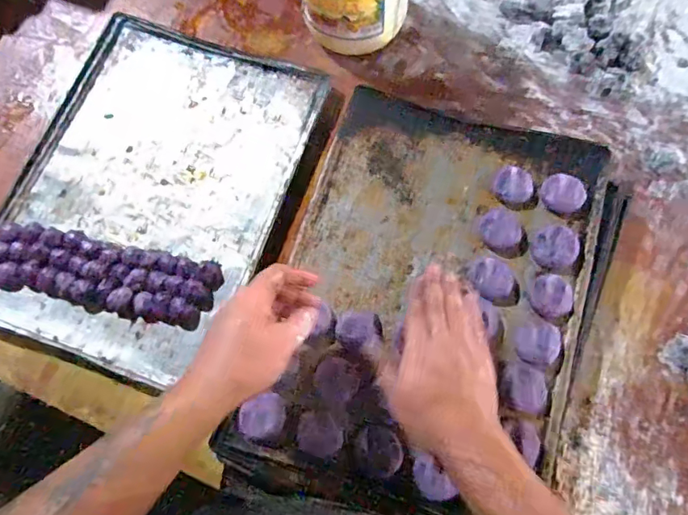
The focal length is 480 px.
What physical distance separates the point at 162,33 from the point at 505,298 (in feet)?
1.934

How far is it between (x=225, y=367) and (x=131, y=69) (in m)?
0.476

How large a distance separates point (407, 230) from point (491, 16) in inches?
14.05

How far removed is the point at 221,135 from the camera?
63.5cm

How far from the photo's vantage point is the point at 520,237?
55.9cm

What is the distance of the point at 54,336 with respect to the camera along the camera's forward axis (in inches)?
22.65

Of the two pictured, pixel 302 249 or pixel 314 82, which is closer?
pixel 302 249

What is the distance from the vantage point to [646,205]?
0.606m

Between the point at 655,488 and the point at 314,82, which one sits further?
the point at 314,82

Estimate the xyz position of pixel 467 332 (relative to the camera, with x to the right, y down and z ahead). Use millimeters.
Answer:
(127, 76, 507)

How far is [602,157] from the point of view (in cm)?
57.7

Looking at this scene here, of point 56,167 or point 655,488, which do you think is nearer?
point 655,488

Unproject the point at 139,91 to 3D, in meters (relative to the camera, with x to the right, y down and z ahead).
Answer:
(-0.283, -0.230, 0.648)

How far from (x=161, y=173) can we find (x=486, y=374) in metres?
0.465

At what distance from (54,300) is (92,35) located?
403 mm

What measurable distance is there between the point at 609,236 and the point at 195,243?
0.493m

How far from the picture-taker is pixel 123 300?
0.586 m

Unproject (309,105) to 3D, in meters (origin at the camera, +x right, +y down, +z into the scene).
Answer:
(-0.046, -0.206, 0.634)

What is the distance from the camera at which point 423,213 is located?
0.585 m

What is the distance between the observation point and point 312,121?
629 mm

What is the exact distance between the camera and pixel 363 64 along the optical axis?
0.656 meters
